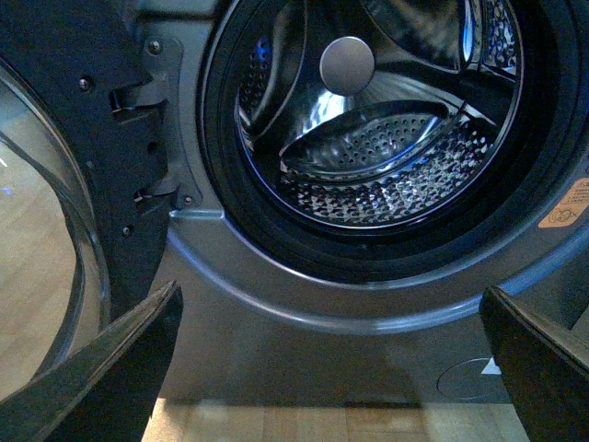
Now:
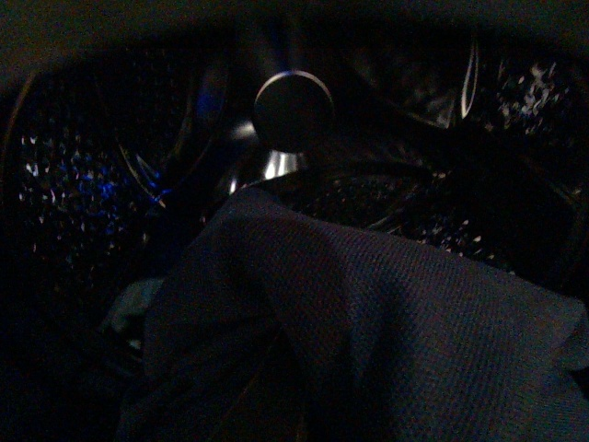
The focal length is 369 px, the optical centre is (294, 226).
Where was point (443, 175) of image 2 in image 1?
[456, 109]
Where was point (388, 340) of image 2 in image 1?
on the gripper
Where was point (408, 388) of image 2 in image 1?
on the gripper
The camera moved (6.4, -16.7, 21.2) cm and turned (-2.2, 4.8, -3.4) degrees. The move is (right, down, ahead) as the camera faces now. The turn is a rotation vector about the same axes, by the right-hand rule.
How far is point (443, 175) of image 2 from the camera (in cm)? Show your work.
In image 1: (456, 109)
Lens distortion: small
With the camera's turn undone = (456, 109) rotated by (2.2, -4.8, 3.4) degrees = (429, 106)
Shift in y = 106 - 175 = -69 px
Pixels from centre = 106 - 226 = -120 px
Depth = (focal length · move down - pixels from centre · move ahead) / shift = (369 · (-16.7) - (-120) · 21.2) / (-69) = (-6162.3 - (-2544)) / (-69) = -3618.3 / (-69) = 52.4 cm
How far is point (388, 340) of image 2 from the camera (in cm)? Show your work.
In image 1: it moves with the camera, so can't triangulate
Estimated depth ≈ 6.7 cm
